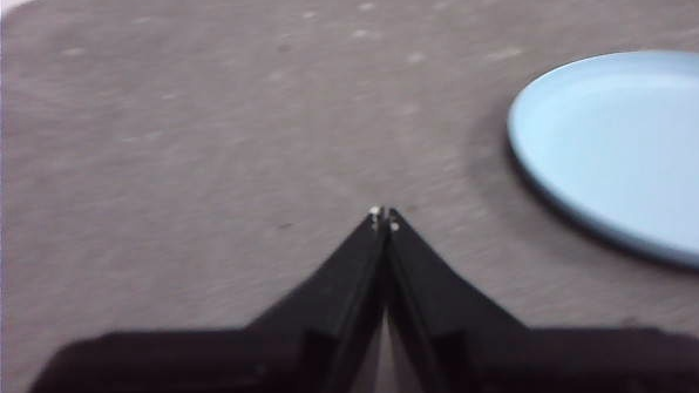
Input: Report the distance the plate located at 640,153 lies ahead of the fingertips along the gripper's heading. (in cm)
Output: 19.6
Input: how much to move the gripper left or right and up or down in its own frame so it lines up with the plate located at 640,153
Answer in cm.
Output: right 15.7, down 6.4
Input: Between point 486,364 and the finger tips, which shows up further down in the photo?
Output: point 486,364
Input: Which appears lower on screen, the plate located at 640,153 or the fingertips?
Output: the fingertips
